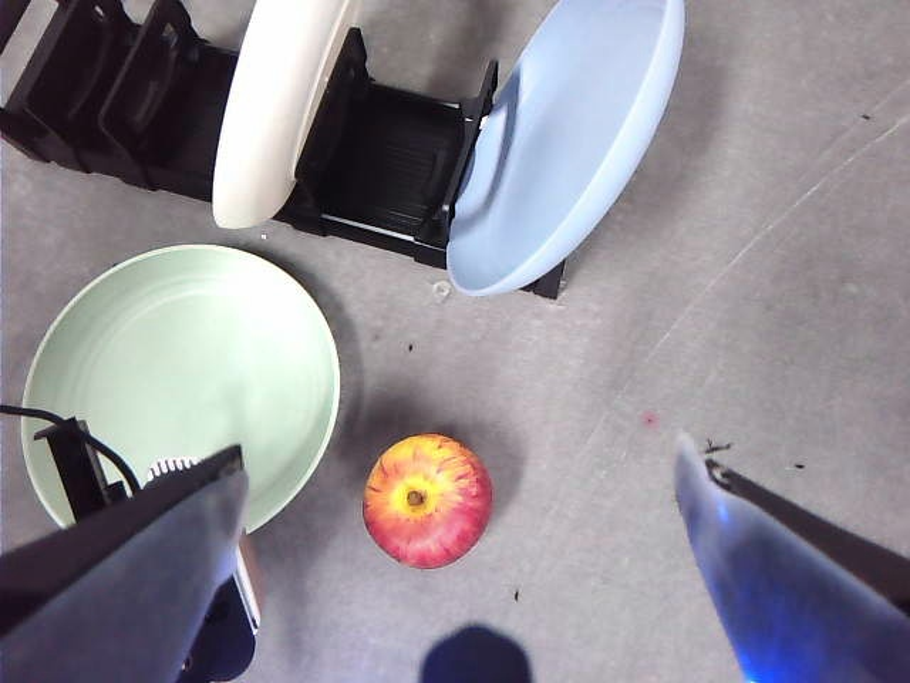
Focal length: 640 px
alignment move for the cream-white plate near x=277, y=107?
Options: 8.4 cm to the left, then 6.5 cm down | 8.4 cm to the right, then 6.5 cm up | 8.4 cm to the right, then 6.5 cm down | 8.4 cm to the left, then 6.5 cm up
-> 8.4 cm to the left, then 6.5 cm up
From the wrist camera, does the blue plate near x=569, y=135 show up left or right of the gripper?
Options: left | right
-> right
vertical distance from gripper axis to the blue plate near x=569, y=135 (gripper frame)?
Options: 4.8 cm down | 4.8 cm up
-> 4.8 cm up
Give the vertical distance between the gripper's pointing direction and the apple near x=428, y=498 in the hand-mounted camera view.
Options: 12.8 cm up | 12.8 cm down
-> 12.8 cm down
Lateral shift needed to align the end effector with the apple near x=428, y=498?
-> 1.9 cm to the left
